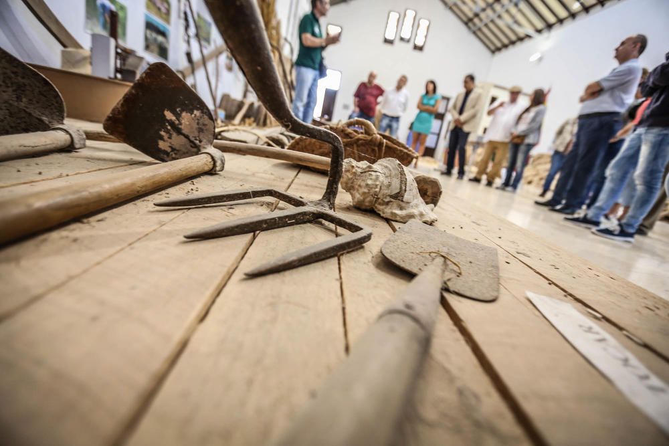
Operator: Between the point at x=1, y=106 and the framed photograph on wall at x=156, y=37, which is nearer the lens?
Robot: point at x=1, y=106
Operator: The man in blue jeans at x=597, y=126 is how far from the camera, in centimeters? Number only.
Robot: 306
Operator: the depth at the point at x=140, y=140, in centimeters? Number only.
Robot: 141
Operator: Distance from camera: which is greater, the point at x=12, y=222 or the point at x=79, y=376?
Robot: point at x=12, y=222
